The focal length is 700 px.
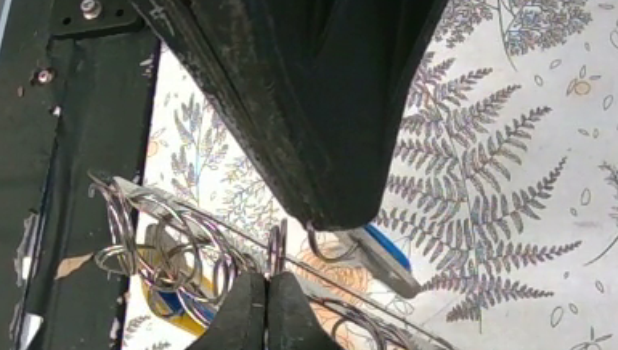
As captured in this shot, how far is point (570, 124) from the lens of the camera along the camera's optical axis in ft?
1.159

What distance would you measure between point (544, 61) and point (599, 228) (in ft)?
0.308

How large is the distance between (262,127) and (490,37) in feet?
0.976

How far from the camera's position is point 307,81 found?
109mm

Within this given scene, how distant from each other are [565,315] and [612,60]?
13.4 centimetres

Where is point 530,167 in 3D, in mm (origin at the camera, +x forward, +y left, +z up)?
(350, -109, 3)

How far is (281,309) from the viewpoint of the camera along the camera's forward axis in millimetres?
116

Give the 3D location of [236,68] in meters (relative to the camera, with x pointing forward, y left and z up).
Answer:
(0.104, 0.011, 0.016)

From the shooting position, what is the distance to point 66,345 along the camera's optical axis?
1.226ft

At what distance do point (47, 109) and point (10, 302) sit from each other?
126mm

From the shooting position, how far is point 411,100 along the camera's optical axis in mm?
381

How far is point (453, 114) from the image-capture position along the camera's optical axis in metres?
0.371

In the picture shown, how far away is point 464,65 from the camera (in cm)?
38.1

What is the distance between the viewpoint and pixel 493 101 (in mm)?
369

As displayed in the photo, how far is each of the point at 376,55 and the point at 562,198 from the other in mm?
247

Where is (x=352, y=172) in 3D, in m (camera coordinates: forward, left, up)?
(0.124, -0.007, 0.000)

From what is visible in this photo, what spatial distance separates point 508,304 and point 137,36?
28.2cm

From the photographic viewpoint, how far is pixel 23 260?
15.71 inches
